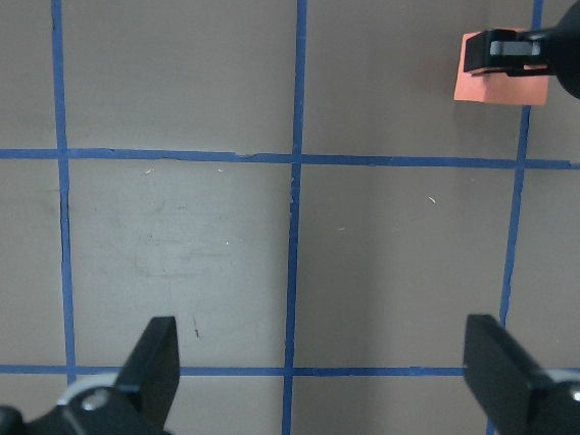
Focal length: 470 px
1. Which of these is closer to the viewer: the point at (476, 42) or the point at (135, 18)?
point at (476, 42)
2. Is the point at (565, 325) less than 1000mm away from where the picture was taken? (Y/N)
Y
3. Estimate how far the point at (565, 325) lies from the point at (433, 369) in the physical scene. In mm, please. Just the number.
157
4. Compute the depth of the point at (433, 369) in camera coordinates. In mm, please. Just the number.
530
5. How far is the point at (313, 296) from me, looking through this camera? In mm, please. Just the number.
512
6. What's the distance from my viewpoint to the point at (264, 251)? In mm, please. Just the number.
503
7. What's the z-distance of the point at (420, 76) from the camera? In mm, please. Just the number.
495
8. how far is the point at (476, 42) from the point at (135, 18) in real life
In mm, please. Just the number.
321
